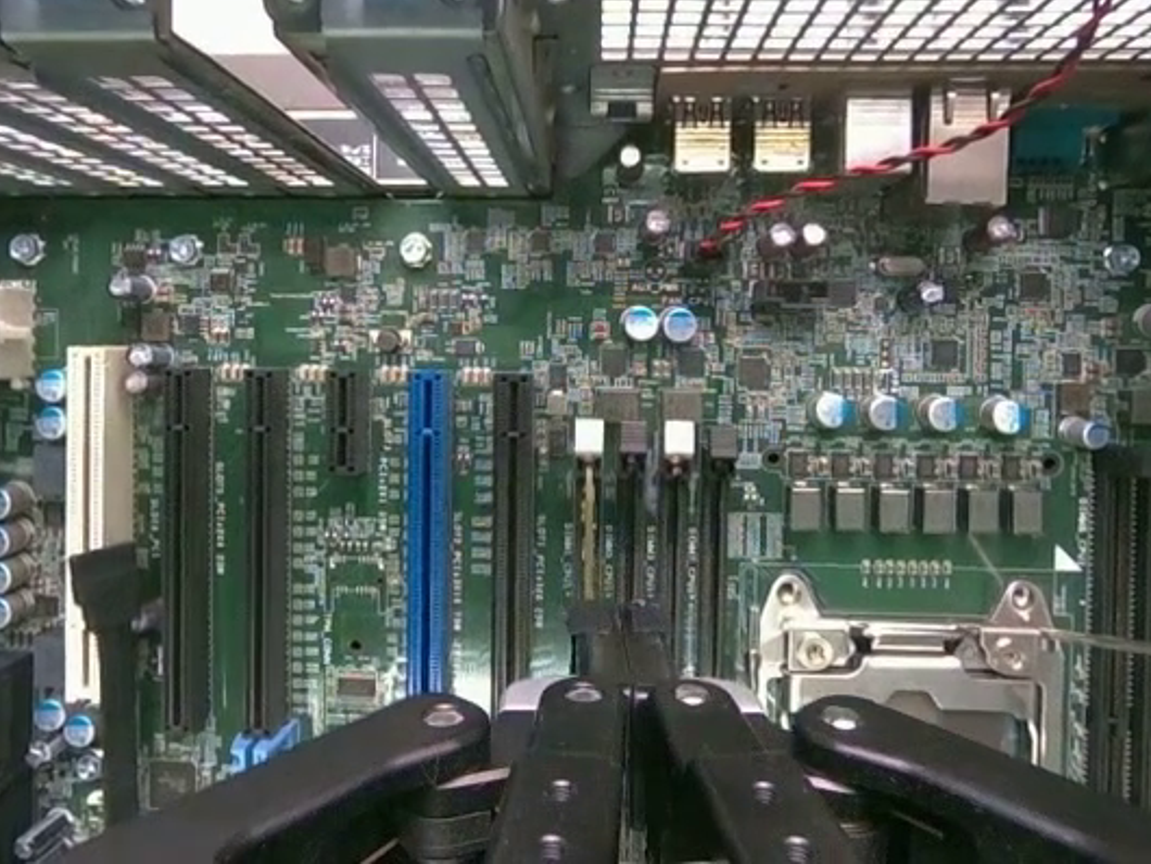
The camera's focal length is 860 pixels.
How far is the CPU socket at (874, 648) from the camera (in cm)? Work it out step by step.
Physical size ~ 7.4 cm
Edges: (758, 629), (1064, 679)
Size in pixels = sqrt((1064 - 758)**2 + (679 - 629)**2) = 310 px
Depth = focal length * physical size / size in pixels = 860 * 7.4 / 310 = 20.5 cm
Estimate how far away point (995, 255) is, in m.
0.206
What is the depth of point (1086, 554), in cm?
20.5
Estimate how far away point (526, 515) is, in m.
0.208
